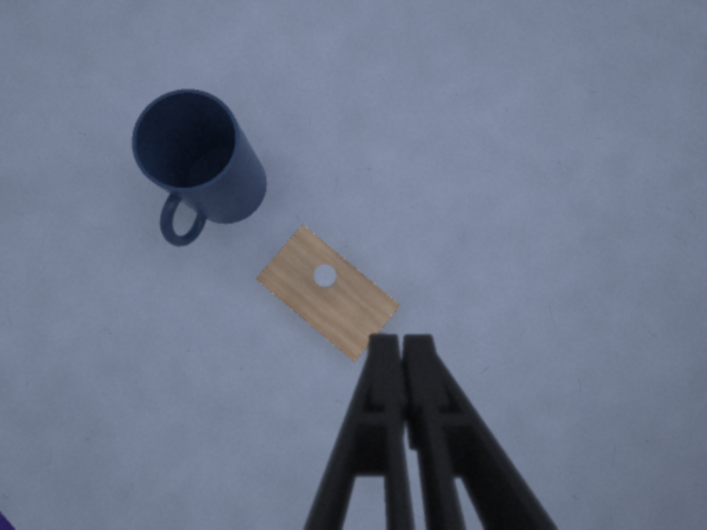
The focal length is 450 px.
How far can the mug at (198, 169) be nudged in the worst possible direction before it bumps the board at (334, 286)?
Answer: approx. 4.7 cm
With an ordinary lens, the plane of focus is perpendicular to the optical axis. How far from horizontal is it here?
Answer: approx. 7°
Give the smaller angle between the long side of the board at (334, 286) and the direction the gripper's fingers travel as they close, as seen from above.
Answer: approx. 39°
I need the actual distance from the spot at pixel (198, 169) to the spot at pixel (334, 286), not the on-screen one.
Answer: approx. 18.2 cm
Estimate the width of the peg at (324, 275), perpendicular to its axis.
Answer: approx. 2.0 cm
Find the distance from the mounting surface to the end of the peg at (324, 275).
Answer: approx. 2.9 cm
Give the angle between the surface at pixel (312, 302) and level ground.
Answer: approx. 0°
